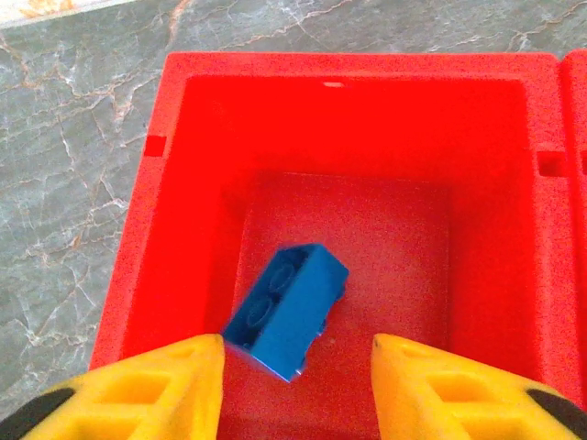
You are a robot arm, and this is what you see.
[request] What depth does the camera see the surface at (x=249, y=305) at, in cm? Leave out the unit.
[reply] 14.4
[request] When you look at this picture and think about how far things are from the camera, which would you say is nearer, the surface at (x=148, y=50) or the red tray at (x=148, y=230)?
[reply] red tray at (x=148, y=230)
[request] Determine whether the surface at (x=390, y=318) is positioned farther from the camera than the surface at (x=314, y=35).
[reply] nope
[request] Tell me if the surface at (x=141, y=399) is beyond 20 cm from the camera.
[reply] nope
[request] How much is the distance from the surface at (x=46, y=324) to the red tray at (x=148, y=230), in cm? Leave out the unit.
[reply] 13.1
[request] Find the depth of the surface at (x=35, y=413). (Unit: cm) Leave out the unit.
[reply] 5.7
[request] So how far away from us is the surface at (x=46, y=324) in this picture, in cm? Leave out the unit.
[reply] 18.4
